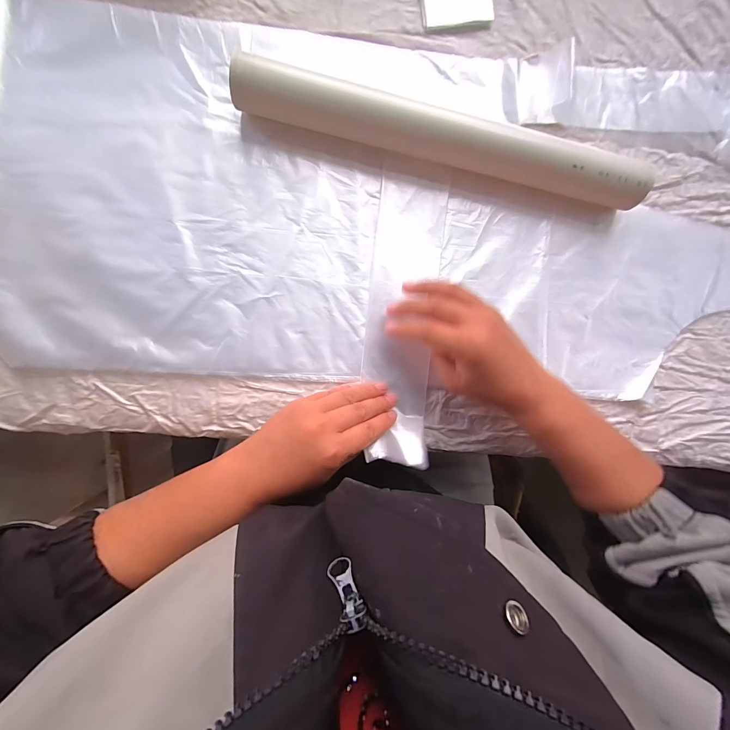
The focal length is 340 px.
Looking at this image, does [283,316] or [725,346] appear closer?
[283,316]

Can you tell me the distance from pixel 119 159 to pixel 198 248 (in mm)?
97

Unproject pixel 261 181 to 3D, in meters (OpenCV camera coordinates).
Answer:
(-0.092, -0.163, 0.303)

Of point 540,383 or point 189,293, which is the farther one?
point 189,293

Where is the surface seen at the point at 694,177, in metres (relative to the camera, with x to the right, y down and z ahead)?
(0.326, -0.186, 0.337)

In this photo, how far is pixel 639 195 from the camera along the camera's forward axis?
0.985ft

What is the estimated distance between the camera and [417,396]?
1.039ft

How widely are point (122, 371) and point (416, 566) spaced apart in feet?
0.957

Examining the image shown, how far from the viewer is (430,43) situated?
31.4 centimetres

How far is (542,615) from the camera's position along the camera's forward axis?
0.143 metres

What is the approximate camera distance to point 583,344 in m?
0.329

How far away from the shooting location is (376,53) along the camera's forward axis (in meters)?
0.305

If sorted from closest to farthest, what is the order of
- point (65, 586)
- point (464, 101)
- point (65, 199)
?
point (65, 586), point (65, 199), point (464, 101)

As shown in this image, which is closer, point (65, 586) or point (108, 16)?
point (65, 586)

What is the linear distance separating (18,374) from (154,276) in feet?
0.461

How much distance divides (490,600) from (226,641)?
123 mm

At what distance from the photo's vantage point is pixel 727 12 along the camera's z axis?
0.339 metres

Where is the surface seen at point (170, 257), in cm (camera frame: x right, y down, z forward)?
(-17.0, -9.4, 29.8)

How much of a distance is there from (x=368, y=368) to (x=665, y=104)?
38.4 cm

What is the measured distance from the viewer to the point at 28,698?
0.135 m

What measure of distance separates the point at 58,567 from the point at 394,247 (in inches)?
13.25

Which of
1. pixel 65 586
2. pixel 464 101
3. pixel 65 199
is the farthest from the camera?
pixel 464 101

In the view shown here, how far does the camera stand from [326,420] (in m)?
0.257
